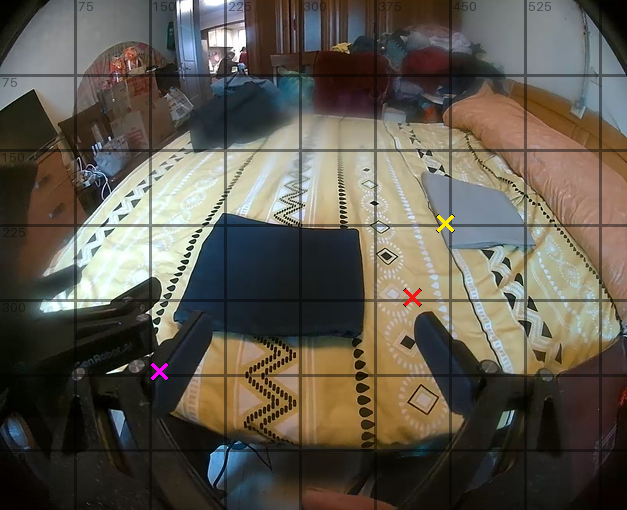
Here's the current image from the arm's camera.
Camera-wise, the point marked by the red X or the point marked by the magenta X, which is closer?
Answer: point marked by the magenta X
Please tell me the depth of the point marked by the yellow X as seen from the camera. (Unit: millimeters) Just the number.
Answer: 550
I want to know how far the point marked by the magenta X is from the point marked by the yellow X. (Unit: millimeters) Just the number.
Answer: 640
